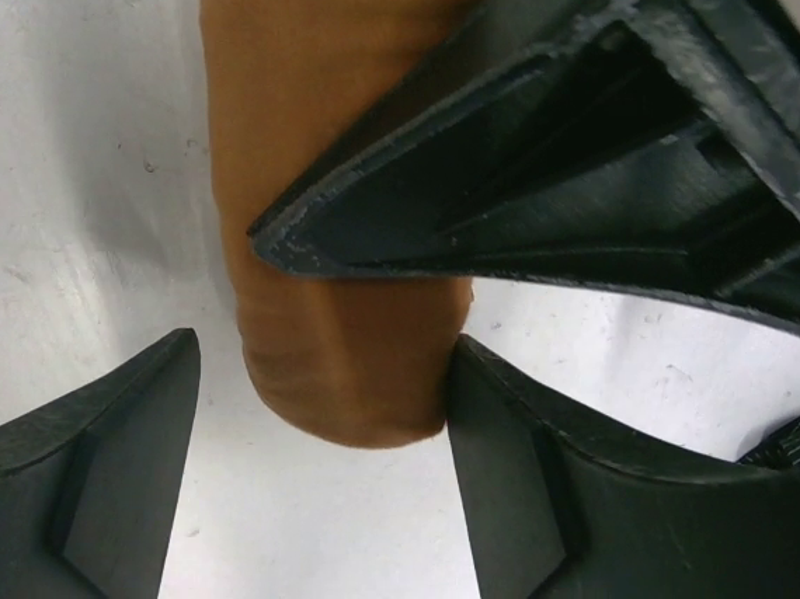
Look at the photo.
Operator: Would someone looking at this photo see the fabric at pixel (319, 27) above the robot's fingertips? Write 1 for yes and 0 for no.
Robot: 1
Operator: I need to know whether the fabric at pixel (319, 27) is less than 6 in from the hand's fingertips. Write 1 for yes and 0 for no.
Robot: 1
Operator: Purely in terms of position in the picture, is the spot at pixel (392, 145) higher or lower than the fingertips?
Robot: higher
